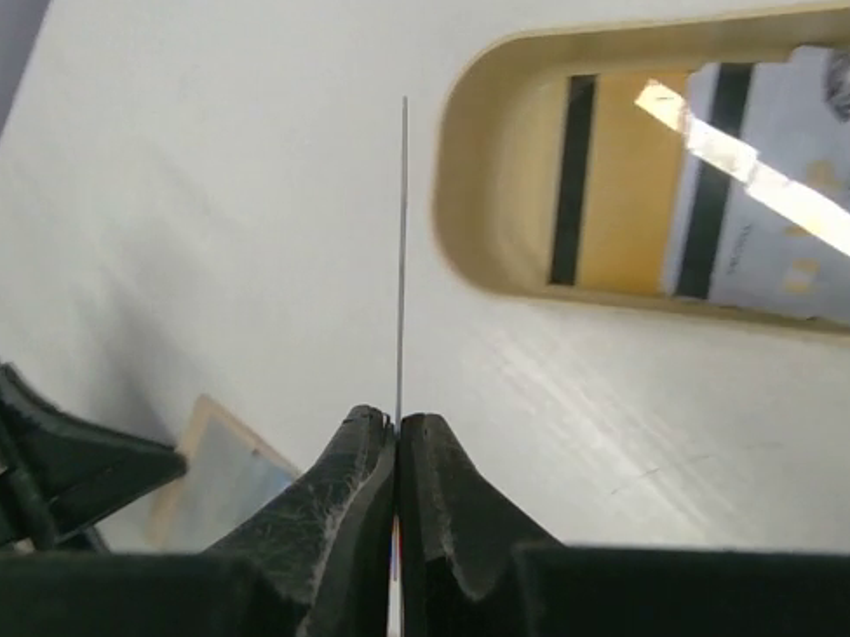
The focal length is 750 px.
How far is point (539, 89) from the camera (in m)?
0.312
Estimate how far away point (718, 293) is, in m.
0.269
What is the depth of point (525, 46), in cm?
28.6
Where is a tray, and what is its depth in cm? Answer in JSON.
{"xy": [505, 101], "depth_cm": 31.3}
